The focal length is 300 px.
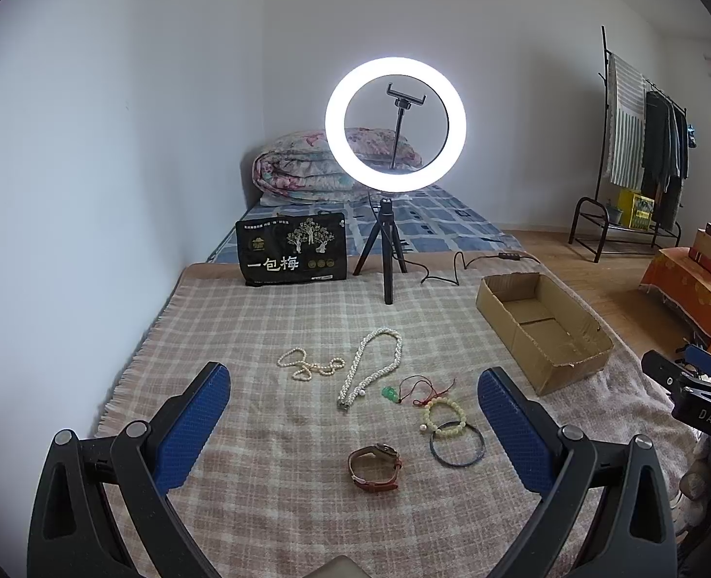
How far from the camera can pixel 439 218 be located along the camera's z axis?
1.113 m

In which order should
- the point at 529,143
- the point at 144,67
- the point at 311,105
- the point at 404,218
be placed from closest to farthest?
1. the point at 144,67
2. the point at 404,218
3. the point at 311,105
4. the point at 529,143

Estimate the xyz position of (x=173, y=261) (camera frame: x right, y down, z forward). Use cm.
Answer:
(-42.7, -6.3, 61.0)

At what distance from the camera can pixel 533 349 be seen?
1.239 ft

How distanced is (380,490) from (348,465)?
4.5 centimetres

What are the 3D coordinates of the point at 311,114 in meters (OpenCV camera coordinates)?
(-0.249, -0.988, 1.492)

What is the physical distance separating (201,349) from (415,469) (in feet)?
1.242

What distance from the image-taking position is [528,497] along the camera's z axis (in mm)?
238

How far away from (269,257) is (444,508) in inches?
21.76

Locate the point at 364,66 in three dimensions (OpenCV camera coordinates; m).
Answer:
(0.017, -0.366, 0.398)

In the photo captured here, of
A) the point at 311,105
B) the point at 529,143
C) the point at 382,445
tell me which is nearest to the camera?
the point at 382,445

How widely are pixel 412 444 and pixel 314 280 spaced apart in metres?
0.419

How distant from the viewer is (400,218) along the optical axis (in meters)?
1.105

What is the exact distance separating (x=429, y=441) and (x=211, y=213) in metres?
0.862

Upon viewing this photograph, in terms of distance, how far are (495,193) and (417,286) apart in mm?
1566

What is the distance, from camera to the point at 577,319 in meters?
0.455

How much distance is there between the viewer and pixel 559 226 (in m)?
1.950

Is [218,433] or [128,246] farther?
[128,246]

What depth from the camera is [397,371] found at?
0.431m

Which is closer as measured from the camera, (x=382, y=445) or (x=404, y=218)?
(x=382, y=445)

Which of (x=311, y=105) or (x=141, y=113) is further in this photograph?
(x=311, y=105)

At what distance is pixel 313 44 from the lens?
1263 mm

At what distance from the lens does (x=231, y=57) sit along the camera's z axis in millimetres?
826
